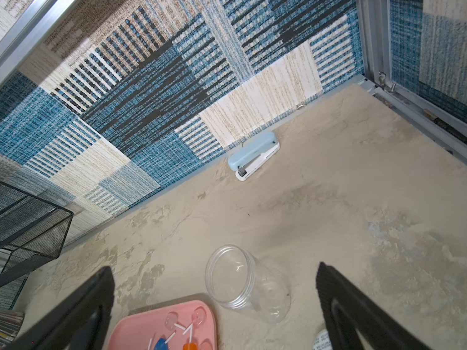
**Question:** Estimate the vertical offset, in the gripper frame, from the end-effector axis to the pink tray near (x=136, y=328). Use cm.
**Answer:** Move the gripper 31.7 centimeters down.

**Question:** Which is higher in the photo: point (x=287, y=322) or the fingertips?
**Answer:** The fingertips are higher in the photo.

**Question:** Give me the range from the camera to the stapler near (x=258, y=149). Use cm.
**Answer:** 40.4 centimeters, roughly.

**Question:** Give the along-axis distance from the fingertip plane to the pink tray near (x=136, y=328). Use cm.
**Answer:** Approximately 14.1 centimeters.

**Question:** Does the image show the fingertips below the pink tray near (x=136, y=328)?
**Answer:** No.

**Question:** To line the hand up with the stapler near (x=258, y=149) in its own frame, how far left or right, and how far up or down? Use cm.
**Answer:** Move the gripper 7.7 centimeters right and 7.1 centimeters down.

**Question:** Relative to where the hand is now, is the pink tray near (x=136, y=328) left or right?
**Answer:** Left, I think.

